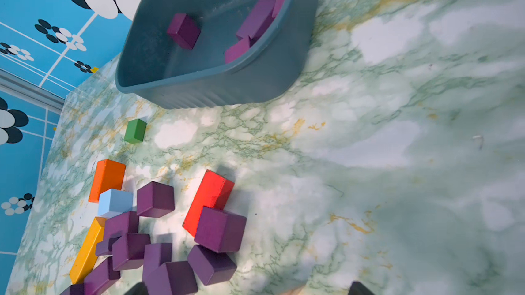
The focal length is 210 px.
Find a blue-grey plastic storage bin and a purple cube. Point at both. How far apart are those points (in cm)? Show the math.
Blue-grey plastic storage bin: at (179, 78), depth ≈ 17.9 cm
Purple cube: at (213, 266), depth ≈ 15.7 cm
Difference in the image plane ≈ 14.8 cm
Depth difference = 17.9 - 15.7 = 2.2 cm
Straight-line distance = √(difference in the image plane² + depth difference²) = √(14.8² + 2.2²) = 15.0 cm
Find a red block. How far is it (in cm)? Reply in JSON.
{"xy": [215, 187], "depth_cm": 19.4}
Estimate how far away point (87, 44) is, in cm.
46.3
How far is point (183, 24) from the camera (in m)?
0.277
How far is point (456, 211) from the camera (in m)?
0.117
